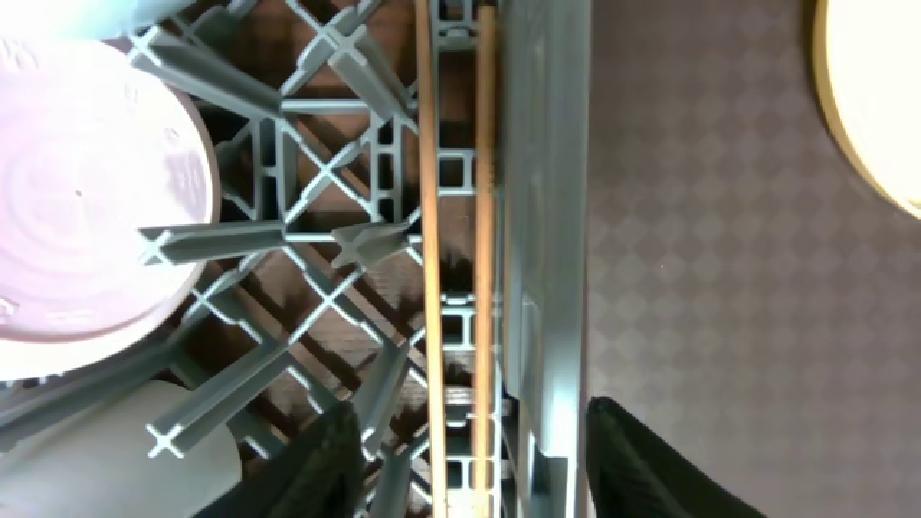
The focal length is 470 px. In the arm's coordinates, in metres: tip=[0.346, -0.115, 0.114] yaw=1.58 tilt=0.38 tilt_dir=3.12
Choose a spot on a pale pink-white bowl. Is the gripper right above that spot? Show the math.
Pale pink-white bowl: pixel (72, 216)
Going straight down, the gripper lands at: (458, 318)
Error right in the picture ≈ -0.101 m
Error up in the picture ≈ 0.041 m
Picture right, in the arm's axes = (cos(yaw), sin(yaw)) = (cos(1.58), sin(1.58)) = (-0.009, 1.000)
Picture up, in the arm's axes = (-sin(yaw), cos(yaw)) = (-1.000, -0.009)
Move = error right · picture right + error up · picture up = -0.101 · (-0.009, 1.000) + 0.041 · (-1.000, -0.009) = (-0.040, -0.101) m
Target = tip + move = (0.346, -0.115) + (-0.040, -0.101) = (0.306, -0.216) m
Length of the move = √((-0.040)² + (-0.101)²) = 0.109 m
Lined up (within 0.02 m)? 0.109 ≥ 0.02, so no
